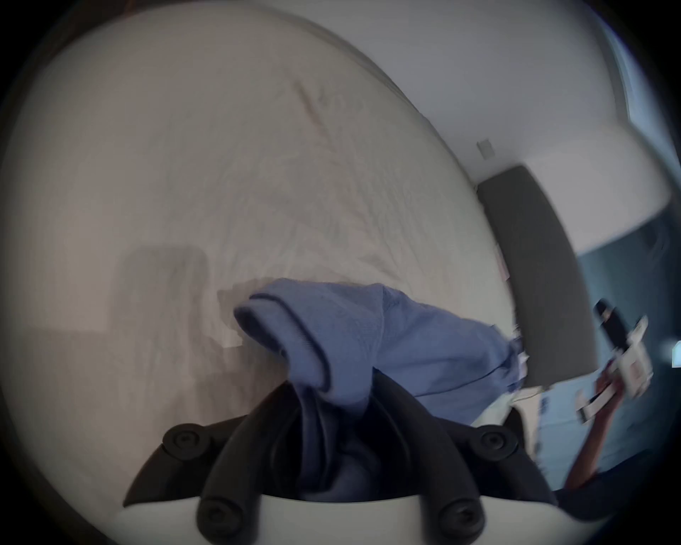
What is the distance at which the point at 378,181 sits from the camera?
0.240 metres

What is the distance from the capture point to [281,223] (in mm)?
132

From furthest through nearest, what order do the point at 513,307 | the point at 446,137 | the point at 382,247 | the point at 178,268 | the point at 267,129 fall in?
the point at 446,137 → the point at 513,307 → the point at 382,247 → the point at 267,129 → the point at 178,268

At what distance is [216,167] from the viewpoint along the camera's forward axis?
0.352ft

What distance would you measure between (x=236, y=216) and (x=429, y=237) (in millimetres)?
269

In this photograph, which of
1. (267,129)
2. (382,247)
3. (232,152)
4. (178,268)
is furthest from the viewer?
(382,247)

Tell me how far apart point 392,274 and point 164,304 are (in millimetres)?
186

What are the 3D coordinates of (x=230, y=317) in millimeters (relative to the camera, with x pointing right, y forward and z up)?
(-58, 94, -23)

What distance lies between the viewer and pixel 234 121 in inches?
4.83

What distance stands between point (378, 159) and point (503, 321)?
2.446ft

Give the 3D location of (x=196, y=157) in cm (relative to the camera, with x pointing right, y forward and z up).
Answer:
(-9.8, 9.8, 7.9)

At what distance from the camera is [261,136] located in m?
0.138

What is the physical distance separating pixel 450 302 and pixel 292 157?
281mm

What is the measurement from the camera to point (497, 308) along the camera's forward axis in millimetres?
552

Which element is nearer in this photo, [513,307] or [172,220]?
[172,220]

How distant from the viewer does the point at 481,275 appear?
0.491 meters

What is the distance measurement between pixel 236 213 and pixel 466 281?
1.368 ft

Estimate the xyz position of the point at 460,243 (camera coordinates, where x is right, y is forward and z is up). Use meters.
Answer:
(0.277, 0.413, 0.070)

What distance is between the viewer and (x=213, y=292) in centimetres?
9.3

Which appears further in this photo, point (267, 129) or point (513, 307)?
point (513, 307)

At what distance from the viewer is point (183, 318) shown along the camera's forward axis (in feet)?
0.261

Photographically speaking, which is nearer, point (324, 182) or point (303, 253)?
point (303, 253)

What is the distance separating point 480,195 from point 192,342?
173.8cm
